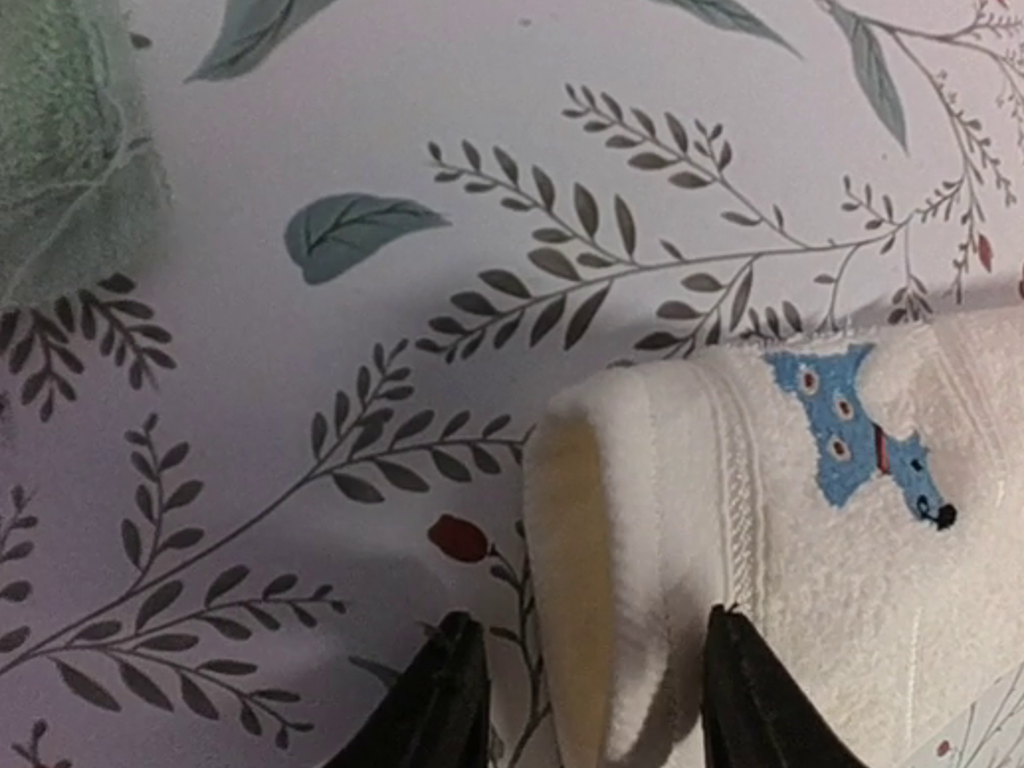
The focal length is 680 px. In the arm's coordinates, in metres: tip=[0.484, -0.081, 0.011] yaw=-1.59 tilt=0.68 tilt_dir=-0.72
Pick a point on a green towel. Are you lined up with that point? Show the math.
Green towel: pixel (44, 113)
Where the gripper would land, going straight down: (596, 642)
Offset right in the image: about -0.078 m
Offset up in the image: about 0.076 m
Image right, in the arm's axes = (cos(yaw), sin(yaw)) = (cos(-1.59), sin(-1.59)) = (-0.019, -1.000)
Image up, in the arm's axes = (-sin(yaw), cos(yaw)) = (1.000, -0.019)
Move = offset right * image right + offset up * image up = -0.078 * (-0.019, -1.000) + 0.076 * (1.000, -0.019) = (0.077, 0.077) m
Target = tip + move = (0.484, -0.081) + (0.077, 0.077) = (0.561, -0.004) m
Length of the move = sqrt(0.077^2 + 0.077^2) = 0.109 m
Lined up (within 0.02 m)? 0.109 >= 0.02, so no
